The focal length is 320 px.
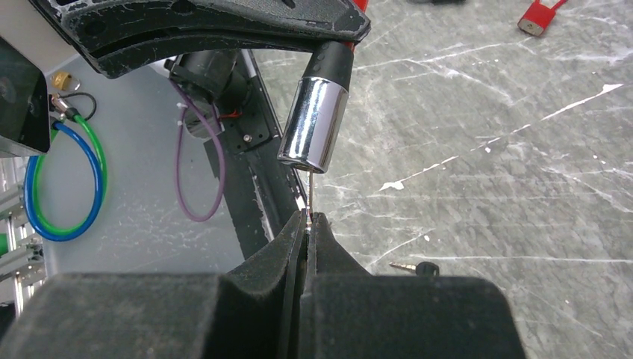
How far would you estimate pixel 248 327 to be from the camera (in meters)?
0.045

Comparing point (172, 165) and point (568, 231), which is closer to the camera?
point (568, 231)

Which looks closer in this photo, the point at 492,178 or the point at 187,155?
the point at 492,178

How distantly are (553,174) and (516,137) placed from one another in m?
0.064

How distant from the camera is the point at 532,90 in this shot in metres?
0.428

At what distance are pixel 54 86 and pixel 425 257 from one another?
30.47 inches

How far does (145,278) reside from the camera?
33mm

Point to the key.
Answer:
(310, 196)

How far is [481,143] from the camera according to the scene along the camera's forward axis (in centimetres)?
43.4

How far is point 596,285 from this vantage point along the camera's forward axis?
14.78 inches

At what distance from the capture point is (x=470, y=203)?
0.425 m

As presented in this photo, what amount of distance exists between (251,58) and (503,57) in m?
0.386

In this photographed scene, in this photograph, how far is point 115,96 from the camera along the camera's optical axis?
612 mm

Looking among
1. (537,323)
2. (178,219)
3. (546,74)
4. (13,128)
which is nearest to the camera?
(13,128)

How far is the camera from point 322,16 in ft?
0.491

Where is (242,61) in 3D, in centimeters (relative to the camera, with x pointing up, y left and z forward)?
(19.7, 13.5, 54.8)

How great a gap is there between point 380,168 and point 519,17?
287mm

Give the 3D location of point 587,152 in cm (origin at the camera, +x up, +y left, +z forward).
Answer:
(3.1, -33.2, 40.0)
